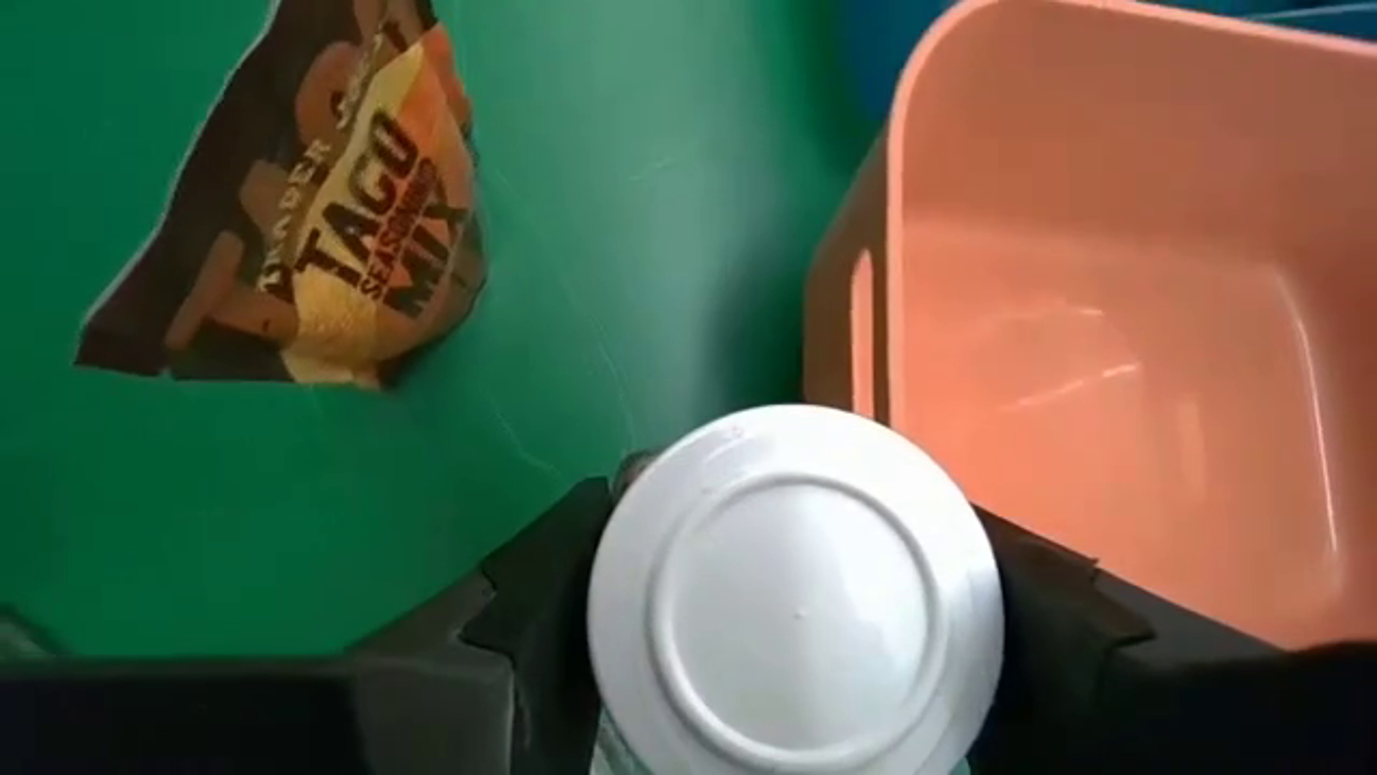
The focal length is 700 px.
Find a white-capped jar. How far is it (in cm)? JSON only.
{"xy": [797, 599], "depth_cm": 7.3}
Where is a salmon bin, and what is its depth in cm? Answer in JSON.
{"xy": [1119, 323], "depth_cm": 20.4}
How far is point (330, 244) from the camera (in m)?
0.132
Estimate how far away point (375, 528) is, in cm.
20.3
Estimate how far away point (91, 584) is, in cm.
19.2
